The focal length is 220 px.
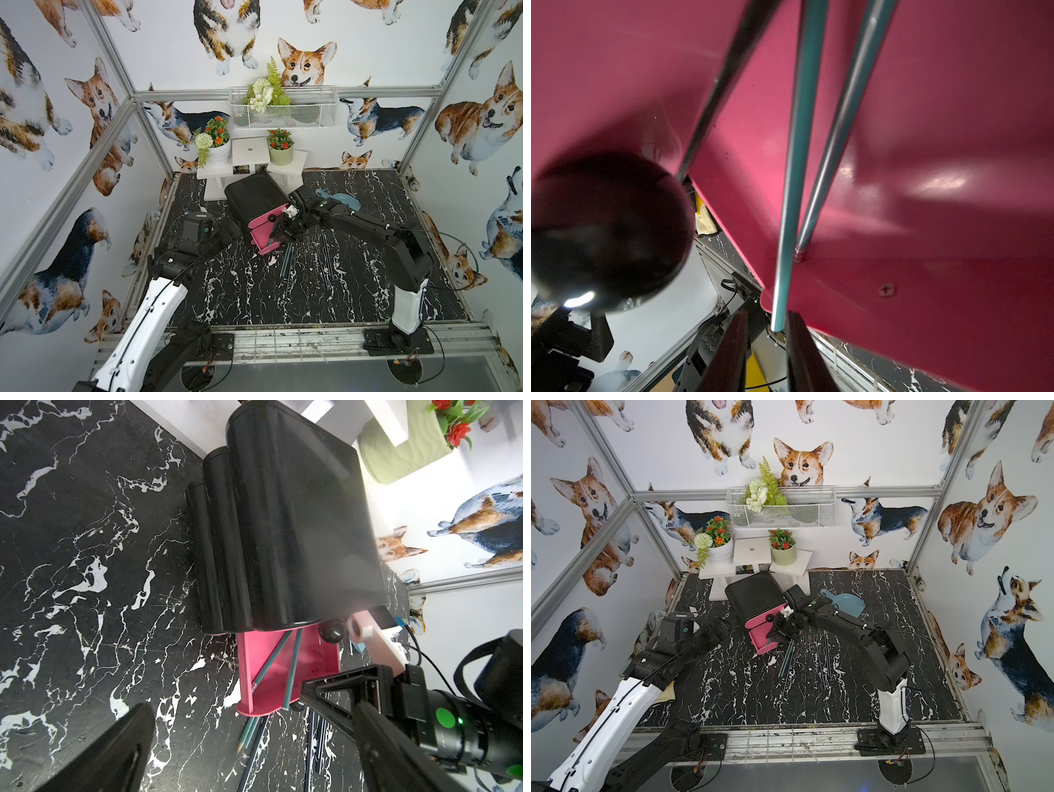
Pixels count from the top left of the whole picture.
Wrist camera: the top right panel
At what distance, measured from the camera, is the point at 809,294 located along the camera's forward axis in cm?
11.7

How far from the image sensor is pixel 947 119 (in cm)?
6.6

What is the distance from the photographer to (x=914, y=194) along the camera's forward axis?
8.5 cm

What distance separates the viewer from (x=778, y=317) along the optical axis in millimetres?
111

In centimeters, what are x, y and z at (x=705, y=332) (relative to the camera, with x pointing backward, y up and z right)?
(-36.0, -22.0, -15.1)

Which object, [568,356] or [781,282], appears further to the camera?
[568,356]

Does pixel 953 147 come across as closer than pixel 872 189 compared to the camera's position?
Yes

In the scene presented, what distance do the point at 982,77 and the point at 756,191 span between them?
113mm

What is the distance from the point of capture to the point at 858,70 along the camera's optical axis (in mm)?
68

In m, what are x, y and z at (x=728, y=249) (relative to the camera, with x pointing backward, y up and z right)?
(-0.464, -0.108, -0.142)

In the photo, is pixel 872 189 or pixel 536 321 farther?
pixel 536 321

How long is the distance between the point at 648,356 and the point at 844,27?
0.837 m

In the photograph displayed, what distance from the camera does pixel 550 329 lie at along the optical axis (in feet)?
0.566

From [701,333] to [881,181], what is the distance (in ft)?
1.314

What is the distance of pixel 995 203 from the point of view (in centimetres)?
7.1

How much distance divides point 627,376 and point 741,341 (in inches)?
30.70

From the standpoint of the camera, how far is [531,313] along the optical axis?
38.7 centimetres
